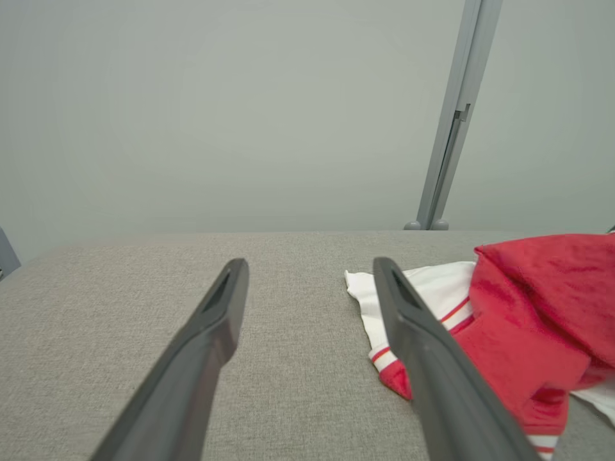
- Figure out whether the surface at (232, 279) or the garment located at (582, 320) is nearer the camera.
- The surface at (232, 279) is nearer.
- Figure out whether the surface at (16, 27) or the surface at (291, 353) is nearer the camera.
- The surface at (291, 353) is nearer.
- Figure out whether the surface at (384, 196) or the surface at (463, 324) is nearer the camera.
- The surface at (463, 324) is nearer.
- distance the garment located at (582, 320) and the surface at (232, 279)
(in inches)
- Around 9.7 inches.
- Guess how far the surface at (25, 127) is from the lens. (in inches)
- Maybe 23.5 inches.
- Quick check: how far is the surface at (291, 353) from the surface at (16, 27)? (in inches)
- Just about 27.5 inches.
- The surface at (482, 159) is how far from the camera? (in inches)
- That's 27.2 inches.
